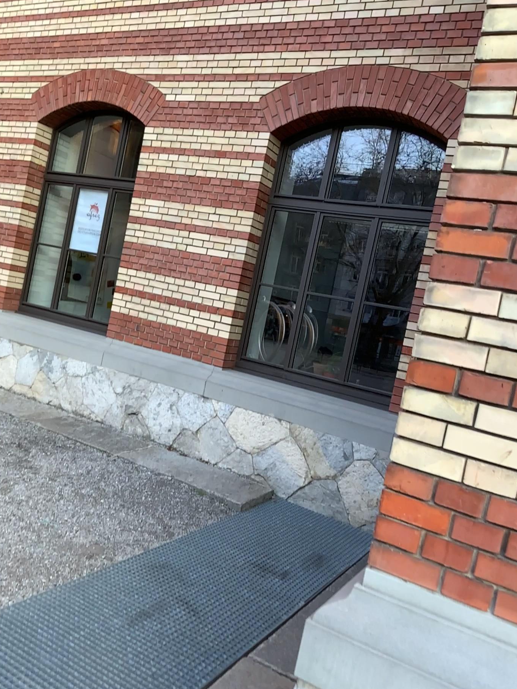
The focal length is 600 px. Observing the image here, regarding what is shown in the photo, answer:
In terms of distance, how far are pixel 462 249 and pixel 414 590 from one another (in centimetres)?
87

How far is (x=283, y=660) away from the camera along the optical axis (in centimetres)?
285

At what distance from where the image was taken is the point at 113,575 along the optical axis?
341 cm

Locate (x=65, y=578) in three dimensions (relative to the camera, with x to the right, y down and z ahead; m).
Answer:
(-1.04, 1.26, 3.28)

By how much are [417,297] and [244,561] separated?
9.37 feet

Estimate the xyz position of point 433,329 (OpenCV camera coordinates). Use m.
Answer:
(0.45, -0.04, 1.55)

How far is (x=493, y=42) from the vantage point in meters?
1.54

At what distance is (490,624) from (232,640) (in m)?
1.85

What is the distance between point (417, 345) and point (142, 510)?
11.0 ft

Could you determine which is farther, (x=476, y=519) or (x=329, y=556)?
(x=329, y=556)

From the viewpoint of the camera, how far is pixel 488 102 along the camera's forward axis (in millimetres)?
1511

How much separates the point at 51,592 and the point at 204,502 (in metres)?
1.84

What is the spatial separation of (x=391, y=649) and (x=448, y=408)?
602mm

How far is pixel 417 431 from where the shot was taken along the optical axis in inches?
61.9

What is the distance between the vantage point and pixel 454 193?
1.54m

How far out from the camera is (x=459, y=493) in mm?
1501

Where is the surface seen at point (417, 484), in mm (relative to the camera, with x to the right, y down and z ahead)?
(407, 360, 1556)

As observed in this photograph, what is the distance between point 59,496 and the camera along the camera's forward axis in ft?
14.3

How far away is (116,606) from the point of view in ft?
10.1
